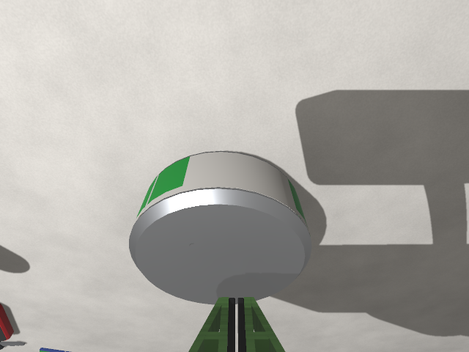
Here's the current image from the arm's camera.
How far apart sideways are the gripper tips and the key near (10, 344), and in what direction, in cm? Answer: 23.1 cm left
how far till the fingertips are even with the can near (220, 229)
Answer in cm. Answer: 1.0 cm
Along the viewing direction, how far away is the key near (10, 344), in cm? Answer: 25.3 cm
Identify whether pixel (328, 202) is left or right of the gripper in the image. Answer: right
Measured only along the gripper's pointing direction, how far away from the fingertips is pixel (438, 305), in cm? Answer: 9.4 cm
